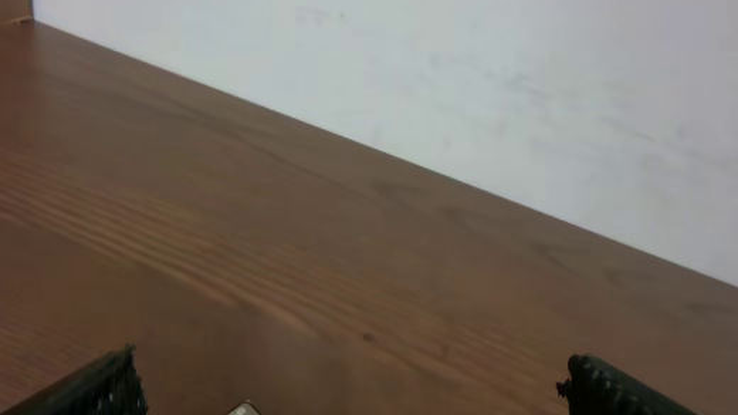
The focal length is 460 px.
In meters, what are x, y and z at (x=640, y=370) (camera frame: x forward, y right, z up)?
(0.406, 0.242, -0.145)

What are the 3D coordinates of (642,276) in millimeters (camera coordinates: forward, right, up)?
(564, 337, -85)

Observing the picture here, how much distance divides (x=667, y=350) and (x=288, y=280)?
0.38 m

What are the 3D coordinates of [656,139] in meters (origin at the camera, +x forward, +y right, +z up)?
(0.563, 0.351, 0.082)

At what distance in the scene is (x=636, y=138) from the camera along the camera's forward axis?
566 millimetres

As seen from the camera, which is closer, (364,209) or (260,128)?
(364,209)

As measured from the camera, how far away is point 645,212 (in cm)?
60.6

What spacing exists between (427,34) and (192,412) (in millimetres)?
470

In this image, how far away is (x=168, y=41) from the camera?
1.989 feet

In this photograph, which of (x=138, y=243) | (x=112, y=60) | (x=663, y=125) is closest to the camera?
(x=138, y=243)

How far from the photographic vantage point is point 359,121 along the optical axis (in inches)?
24.13

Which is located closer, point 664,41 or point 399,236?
point 399,236

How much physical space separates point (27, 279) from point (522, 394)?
0.34 metres

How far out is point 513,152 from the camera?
0.60 m

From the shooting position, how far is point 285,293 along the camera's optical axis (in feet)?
1.13

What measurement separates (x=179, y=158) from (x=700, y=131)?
59.2cm

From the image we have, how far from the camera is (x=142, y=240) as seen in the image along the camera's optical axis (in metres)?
0.34

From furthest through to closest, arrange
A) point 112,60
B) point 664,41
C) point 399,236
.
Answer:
point 112,60, point 664,41, point 399,236

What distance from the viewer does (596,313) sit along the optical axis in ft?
1.51

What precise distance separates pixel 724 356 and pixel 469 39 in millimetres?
438

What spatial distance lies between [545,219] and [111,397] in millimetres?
599

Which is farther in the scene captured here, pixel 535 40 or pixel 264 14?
pixel 264 14

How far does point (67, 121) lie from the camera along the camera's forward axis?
0.44m
